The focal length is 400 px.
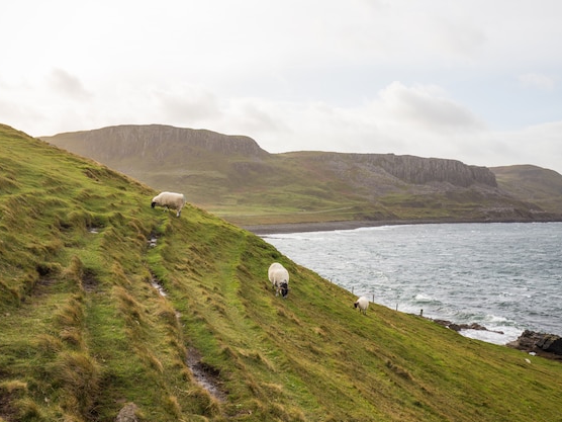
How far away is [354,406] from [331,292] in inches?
1119

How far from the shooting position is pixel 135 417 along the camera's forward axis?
12.3m

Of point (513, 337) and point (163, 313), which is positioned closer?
point (163, 313)

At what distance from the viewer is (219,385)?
652 inches

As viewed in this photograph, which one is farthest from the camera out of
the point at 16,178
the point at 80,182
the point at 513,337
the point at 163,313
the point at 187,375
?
the point at 513,337

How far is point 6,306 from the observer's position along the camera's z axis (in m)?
15.9

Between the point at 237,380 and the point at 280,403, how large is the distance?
203 centimetres

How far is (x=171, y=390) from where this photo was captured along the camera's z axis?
1443 cm

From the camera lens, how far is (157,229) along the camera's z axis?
3852 centimetres

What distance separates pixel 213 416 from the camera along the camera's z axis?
46.0 ft

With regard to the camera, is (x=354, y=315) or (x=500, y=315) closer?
(x=354, y=315)

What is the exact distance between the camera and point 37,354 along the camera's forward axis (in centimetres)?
1322

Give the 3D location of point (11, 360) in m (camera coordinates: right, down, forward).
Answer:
(-8.56, 4.76, 12.64)

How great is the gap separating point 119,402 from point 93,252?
14.6 metres

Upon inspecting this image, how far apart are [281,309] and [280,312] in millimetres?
788

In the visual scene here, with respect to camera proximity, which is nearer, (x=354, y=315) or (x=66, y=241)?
(x=66, y=241)

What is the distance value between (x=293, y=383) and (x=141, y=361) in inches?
303

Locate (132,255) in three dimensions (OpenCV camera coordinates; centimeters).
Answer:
(-1065, 321, 2881)

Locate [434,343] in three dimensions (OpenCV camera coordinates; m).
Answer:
(16.67, 14.46, 44.56)

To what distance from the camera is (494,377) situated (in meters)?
38.9

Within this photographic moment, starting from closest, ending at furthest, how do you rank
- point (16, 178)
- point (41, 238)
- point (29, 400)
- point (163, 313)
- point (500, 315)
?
point (29, 400), point (163, 313), point (41, 238), point (16, 178), point (500, 315)

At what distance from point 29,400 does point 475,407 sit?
99.5 feet

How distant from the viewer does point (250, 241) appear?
1914 inches
